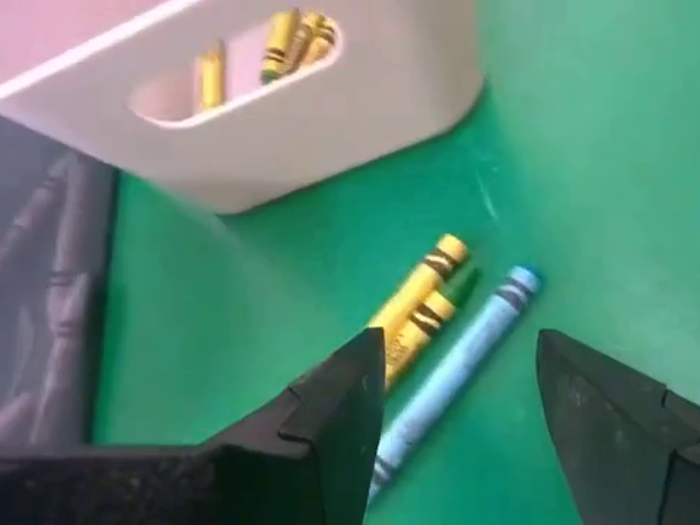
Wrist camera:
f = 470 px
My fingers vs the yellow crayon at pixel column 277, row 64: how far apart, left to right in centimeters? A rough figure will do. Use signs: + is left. 7
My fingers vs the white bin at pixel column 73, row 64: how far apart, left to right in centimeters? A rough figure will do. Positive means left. 9
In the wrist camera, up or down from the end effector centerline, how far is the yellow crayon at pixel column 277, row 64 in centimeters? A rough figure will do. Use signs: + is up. 7
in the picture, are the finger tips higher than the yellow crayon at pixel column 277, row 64 no
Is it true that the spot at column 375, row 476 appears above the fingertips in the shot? no
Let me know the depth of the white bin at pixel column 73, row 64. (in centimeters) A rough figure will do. 10
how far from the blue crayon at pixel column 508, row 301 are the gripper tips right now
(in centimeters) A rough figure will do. 3
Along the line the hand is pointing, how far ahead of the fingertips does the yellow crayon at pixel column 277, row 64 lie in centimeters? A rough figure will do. 11
